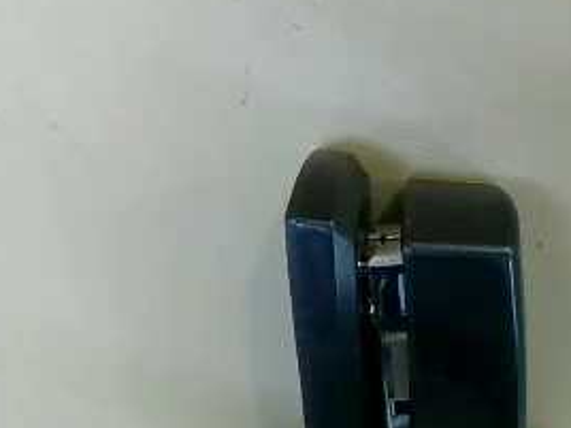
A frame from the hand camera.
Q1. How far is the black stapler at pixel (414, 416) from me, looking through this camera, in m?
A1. Looks like 0.110 m.

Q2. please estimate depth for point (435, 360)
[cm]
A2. It's about 10.6 cm away.

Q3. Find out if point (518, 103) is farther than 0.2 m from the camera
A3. Nope.

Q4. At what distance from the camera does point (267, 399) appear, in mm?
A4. It's 158 mm away.

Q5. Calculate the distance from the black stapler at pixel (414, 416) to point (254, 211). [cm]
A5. 5.1 cm or so.

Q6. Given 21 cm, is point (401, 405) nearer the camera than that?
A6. Yep.

